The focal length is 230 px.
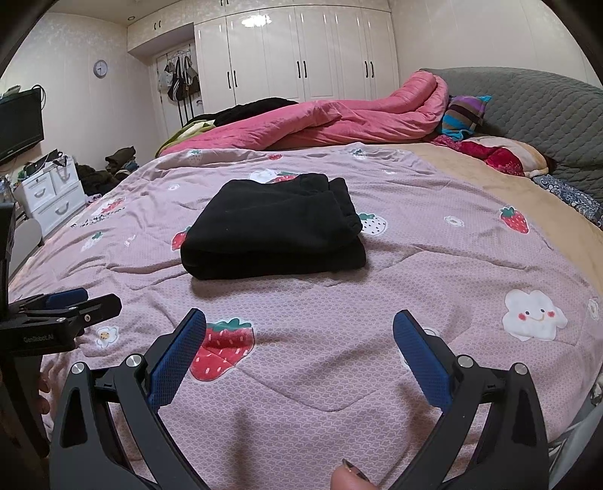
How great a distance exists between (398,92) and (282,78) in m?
1.584

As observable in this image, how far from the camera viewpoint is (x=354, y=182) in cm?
47.3

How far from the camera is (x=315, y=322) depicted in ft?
0.596

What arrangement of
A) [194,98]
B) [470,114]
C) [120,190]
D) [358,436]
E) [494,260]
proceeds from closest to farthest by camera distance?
1. [358,436]
2. [494,260]
3. [120,190]
4. [470,114]
5. [194,98]

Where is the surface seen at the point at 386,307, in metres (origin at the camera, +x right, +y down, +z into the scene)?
(0.075, 0.052, 0.187)

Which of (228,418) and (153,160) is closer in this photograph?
(228,418)

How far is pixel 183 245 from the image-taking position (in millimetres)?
232

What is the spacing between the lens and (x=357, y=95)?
89.72 inches

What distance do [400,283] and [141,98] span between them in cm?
369.9

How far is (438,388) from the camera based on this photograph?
0.059 metres

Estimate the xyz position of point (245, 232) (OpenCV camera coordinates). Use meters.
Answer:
(-0.054, -0.015, 0.228)

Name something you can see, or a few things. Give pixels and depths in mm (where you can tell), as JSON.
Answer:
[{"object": "pink duvet", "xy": [339, 117], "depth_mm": 983}, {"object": "quilt", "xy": [339, 302], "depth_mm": 201}, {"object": "grey headboard", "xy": [547, 113]}]

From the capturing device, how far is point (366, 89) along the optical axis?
2224 millimetres

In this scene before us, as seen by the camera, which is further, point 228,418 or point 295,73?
point 295,73

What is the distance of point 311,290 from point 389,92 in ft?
9.925

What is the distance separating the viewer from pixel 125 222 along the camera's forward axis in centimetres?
43.2

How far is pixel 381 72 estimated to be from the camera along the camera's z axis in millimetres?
2083

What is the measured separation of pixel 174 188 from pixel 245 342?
57.2cm
